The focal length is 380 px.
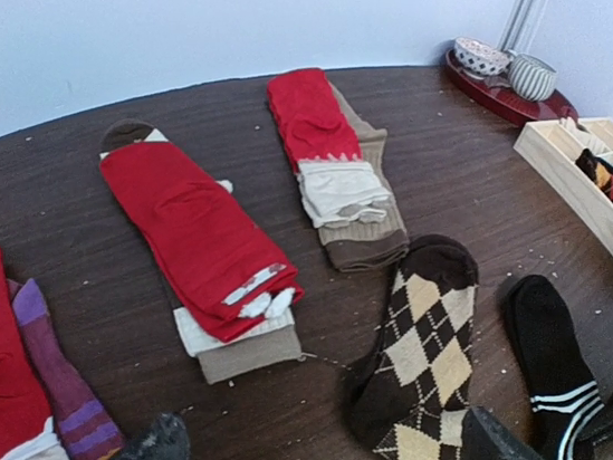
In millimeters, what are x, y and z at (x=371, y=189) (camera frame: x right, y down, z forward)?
(63, -40, 361)

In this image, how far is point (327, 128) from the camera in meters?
0.42

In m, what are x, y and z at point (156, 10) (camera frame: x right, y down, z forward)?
(-0.195, -0.283, 0.404)

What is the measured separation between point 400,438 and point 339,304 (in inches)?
4.64

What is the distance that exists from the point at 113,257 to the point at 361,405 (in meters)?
0.24

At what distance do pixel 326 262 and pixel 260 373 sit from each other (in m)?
0.11

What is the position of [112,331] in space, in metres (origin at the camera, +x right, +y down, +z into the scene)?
(-0.151, 0.077, 0.258)

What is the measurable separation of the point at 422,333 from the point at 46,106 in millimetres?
532

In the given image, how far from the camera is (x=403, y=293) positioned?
0.974 ft

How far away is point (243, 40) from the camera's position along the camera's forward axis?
497 mm

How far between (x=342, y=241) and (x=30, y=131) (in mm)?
442

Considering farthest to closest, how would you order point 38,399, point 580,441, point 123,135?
point 123,135 → point 580,441 → point 38,399

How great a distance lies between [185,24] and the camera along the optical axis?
43.8cm

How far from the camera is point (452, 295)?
0.30 metres

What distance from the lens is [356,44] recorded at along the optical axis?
58.6 centimetres

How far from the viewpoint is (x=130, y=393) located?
0.751 ft

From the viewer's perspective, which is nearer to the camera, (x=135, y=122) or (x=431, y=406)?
(x=431, y=406)

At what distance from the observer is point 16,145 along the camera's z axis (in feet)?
1.27

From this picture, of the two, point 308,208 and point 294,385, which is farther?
point 308,208

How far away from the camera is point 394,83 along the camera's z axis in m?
0.58

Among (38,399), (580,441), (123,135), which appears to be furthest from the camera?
(123,135)

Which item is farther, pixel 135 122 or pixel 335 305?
pixel 135 122

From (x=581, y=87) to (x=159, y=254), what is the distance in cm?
85.8
